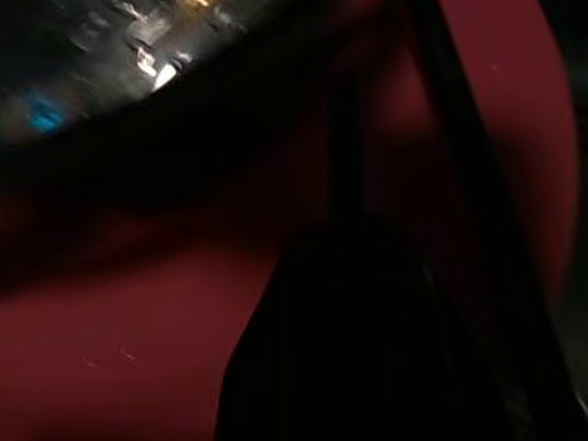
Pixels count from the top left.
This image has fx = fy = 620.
pixel [480, 84] distance from viewpoint (cm):
14.0
distance camera to pixel [561, 90] (cm):
14.3
pixel [512, 8] depth (cm):
14.7
est. distance pixel [512, 8] to pixel [480, 84] (cm):
2.4
range to pixel [523, 157] (cm):
13.4
3D dist pixel [523, 157] to pixel [561, 90] (cm):
2.3
